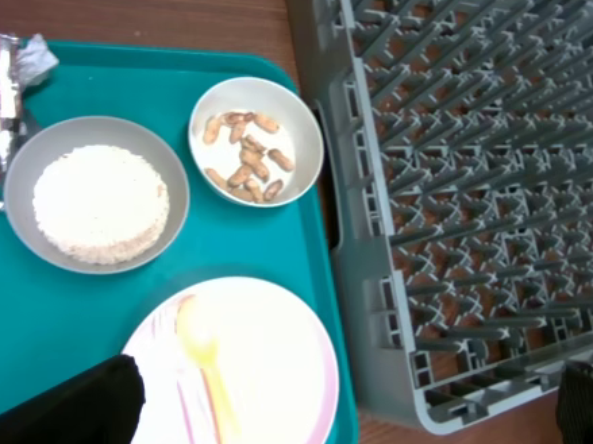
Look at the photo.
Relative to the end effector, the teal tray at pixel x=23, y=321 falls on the left.
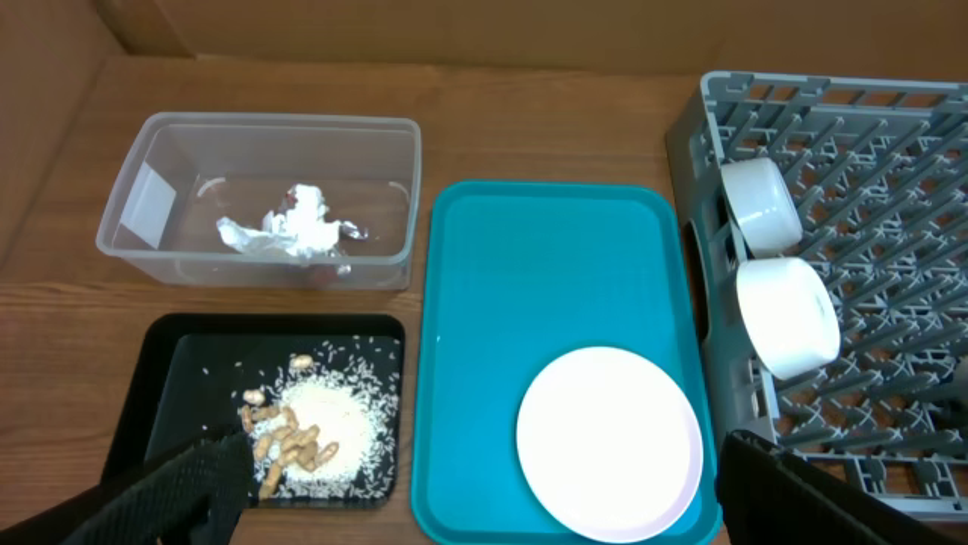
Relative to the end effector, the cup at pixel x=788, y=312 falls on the right.
